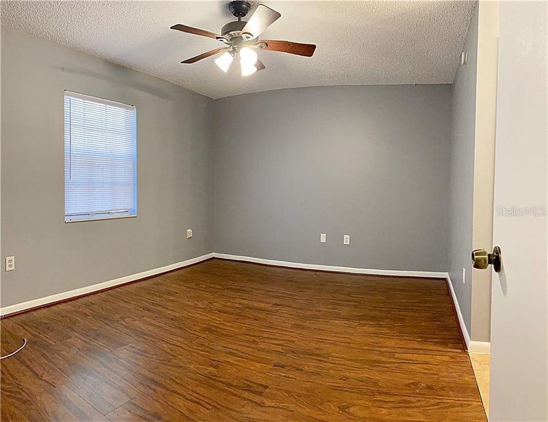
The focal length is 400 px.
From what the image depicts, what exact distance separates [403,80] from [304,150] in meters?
1.42

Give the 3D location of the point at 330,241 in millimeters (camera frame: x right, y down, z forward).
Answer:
(718, 387, 5070)

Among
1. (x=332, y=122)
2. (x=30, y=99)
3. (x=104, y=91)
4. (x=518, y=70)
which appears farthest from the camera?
(x=332, y=122)

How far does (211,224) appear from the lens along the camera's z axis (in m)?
5.70

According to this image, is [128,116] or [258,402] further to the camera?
[128,116]

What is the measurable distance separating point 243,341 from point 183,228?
2.68 meters

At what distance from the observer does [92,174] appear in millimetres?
3936

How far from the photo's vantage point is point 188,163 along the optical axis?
17.0ft

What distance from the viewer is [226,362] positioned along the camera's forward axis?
2416mm

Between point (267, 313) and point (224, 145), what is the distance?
296cm

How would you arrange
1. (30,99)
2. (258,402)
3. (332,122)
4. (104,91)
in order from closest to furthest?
(258,402) < (30,99) < (104,91) < (332,122)

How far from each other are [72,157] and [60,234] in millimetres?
719

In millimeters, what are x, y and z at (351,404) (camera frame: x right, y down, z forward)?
(385, 963, 1972)

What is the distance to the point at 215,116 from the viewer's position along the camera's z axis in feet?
18.6

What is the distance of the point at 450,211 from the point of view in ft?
14.2

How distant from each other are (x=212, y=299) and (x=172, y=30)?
238 centimetres

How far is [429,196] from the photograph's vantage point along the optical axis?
472cm

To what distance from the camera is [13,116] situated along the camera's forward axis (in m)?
3.18

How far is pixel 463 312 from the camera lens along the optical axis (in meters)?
2.94

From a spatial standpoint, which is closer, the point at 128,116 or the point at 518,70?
the point at 518,70

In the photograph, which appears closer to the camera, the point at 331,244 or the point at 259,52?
the point at 259,52

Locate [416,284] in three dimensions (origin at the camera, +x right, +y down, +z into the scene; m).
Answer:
(1.59, 0.82, 4.42)

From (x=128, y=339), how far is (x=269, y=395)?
4.03 ft
